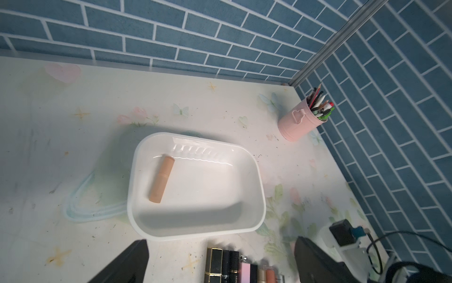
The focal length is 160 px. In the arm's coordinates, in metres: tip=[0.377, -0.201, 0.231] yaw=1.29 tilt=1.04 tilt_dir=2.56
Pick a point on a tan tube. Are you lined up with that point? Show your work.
Tan tube: at (157, 190)
Going straight down, the gripper lands at: (163, 243)
Gap right in the image ≈ -0.025 m
Gap up in the image ≈ 0.079 m
Image right, in the arm's axes = (cos(yaw), sin(yaw)) = (cos(1.29), sin(1.29)) = (0.277, 0.961)
Image up, in the arm's axes = (-sin(yaw), cos(yaw)) = (-0.961, 0.277)
Move = gap right * image right + gap up * image up = -0.025 * (0.277, 0.961) + 0.079 * (-0.961, 0.277) = (-0.083, -0.002) m
New position = tip + move = (0.377, -0.201) + (-0.083, -0.002) = (0.294, -0.203) m
Distance to move = sqrt((-0.083)^2 + (-0.002)^2) = 0.083 m
Lined up (within 0.02 m)? 0.083 >= 0.02, so no
